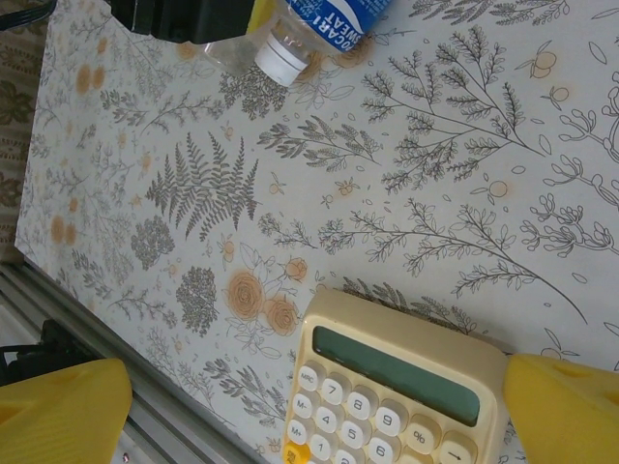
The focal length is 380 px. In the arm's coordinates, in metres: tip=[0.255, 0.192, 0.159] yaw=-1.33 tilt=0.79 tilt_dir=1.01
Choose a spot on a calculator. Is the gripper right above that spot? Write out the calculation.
Calculator: pixel (397, 388)
Where the gripper would land: (462, 312)
Error right in the picture ≈ -0.033 m
Error up in the picture ≈ -0.042 m
Picture right, in the arm's axes = (cos(yaw), sin(yaw)) = (cos(-1.33), sin(-1.33)) = (0.238, -0.971)
Picture up, in the arm's axes = (-sin(yaw), cos(yaw)) = (0.971, 0.238)
Move = error right * picture right + error up * picture up = -0.033 * (0.238, -0.971) + (-0.042) * (0.971, 0.238) = (-0.049, 0.022) m
Target = tip + move = (0.255, 0.192) + (-0.049, 0.022) = (0.206, 0.214) m
Distance to move = sqrt((-0.049)^2 + 0.022^2) = 0.054 m
Lined up (within 0.02 m)? 0.054 >= 0.02, so no
